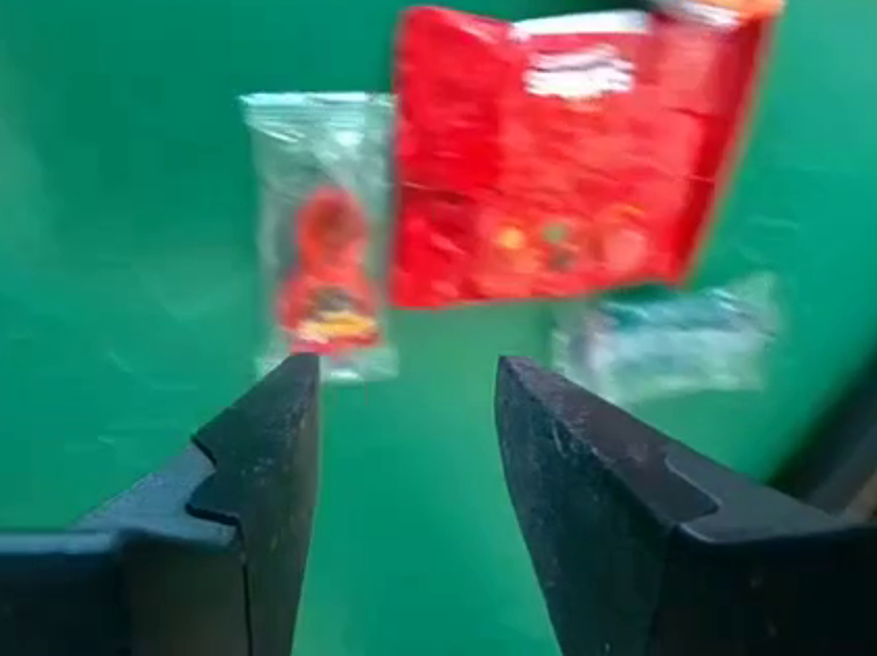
* **the red pack z distance from camera:** 17 cm
* **the red pack - width:** 9 cm
